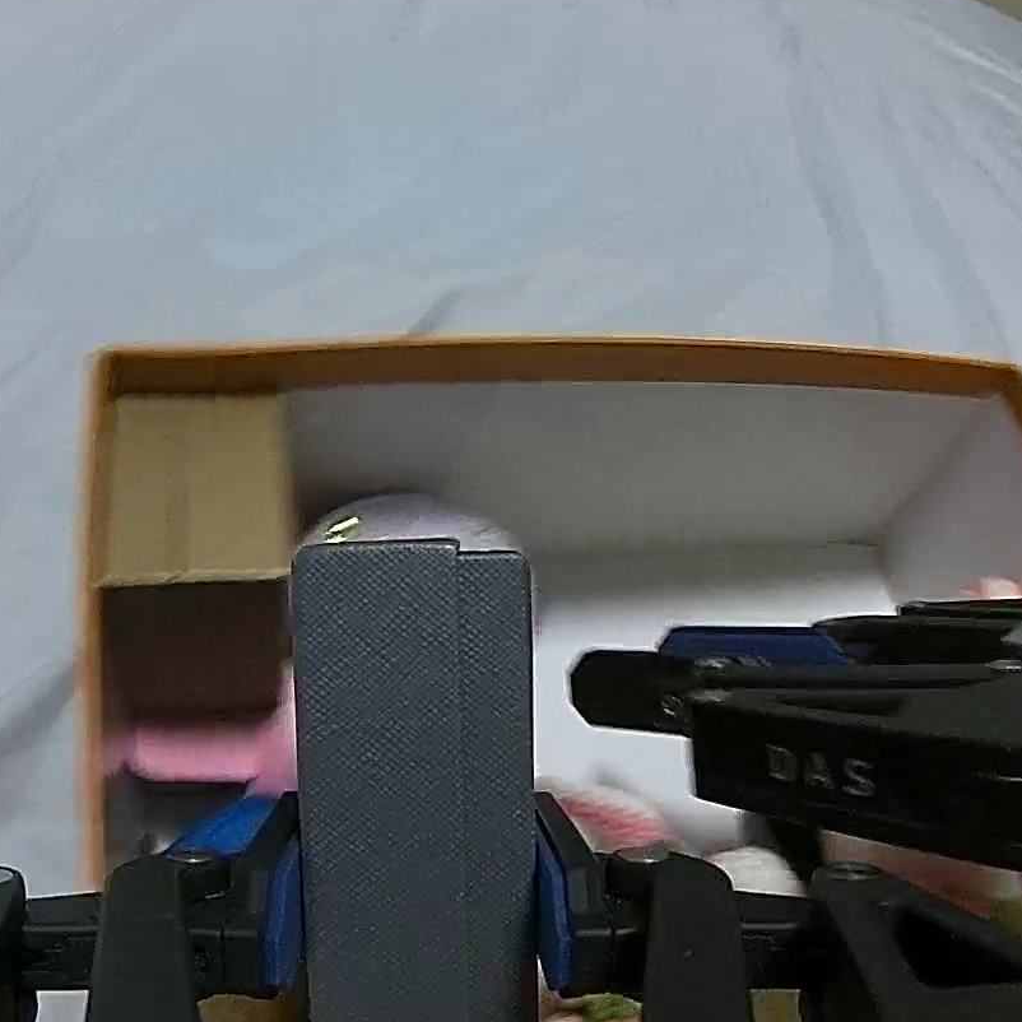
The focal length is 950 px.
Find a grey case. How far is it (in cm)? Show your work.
Position in the image: (414, 785)
Edges: (298, 783), (532, 778)
Apparent span = sqrt((532 - 298)^2 + (783 - 778)^2) = 234 px
Actual span: about 3.0 cm
Depth = focal length * actual span / apparent span = 950 * 3.0 / 234 = 12.2 cm
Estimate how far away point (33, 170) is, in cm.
37.7
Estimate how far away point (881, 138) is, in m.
0.545
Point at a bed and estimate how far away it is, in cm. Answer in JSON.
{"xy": [38, 186], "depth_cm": 37.0}
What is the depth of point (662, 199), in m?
0.439
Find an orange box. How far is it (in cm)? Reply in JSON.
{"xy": [548, 361], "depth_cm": 23.4}
